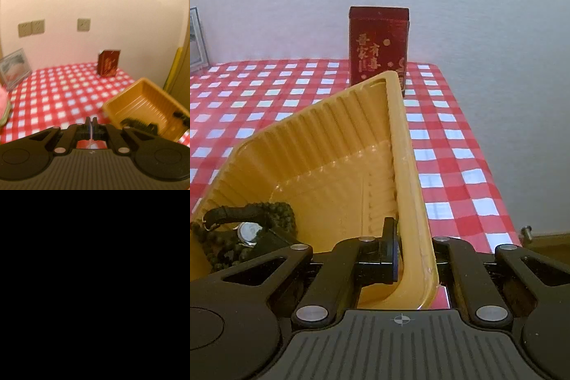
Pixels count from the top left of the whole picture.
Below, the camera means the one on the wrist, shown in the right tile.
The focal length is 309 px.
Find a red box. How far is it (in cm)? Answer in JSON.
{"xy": [380, 44], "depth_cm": 51.3}
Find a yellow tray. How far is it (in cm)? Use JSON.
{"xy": [320, 147], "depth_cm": 30.0}
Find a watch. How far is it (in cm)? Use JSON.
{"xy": [250, 231], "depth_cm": 18.9}
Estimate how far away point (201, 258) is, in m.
0.179
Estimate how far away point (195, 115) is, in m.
0.473
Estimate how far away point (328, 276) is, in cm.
7.3
